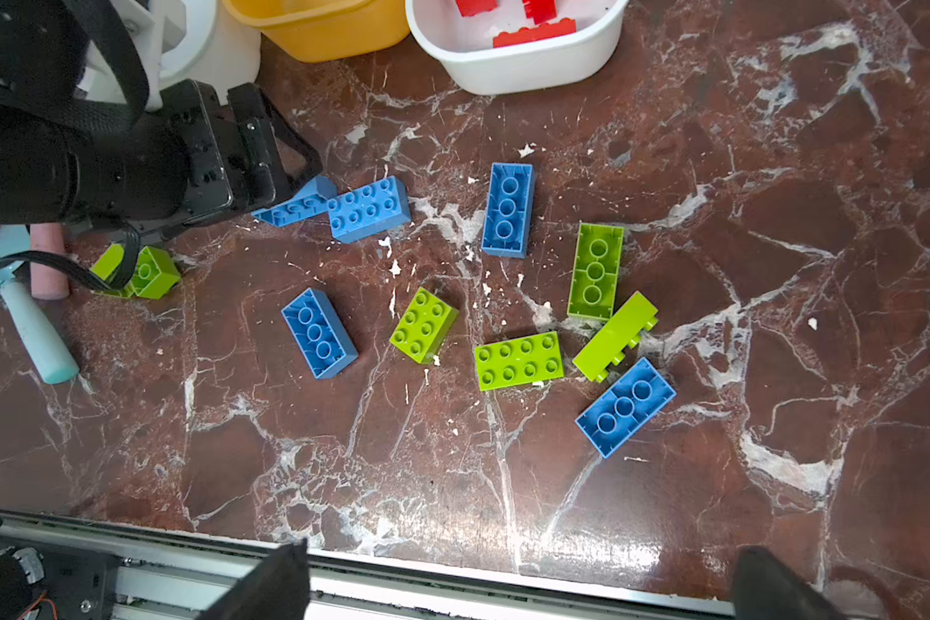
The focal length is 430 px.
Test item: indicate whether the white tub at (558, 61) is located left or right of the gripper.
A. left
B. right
B. right
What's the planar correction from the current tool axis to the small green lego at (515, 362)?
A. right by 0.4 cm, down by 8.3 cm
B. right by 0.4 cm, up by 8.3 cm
A. right by 0.4 cm, down by 8.3 cm
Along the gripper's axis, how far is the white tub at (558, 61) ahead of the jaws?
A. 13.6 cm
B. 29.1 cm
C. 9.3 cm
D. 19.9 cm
B. 29.1 cm
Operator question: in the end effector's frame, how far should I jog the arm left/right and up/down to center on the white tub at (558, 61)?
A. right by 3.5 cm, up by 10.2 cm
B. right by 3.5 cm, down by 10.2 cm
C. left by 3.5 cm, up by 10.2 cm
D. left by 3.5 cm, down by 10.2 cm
A. right by 3.5 cm, up by 10.2 cm
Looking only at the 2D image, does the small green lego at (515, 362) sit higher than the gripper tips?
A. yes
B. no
A. yes
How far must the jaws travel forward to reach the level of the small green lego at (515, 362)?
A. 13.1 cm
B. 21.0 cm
B. 21.0 cm
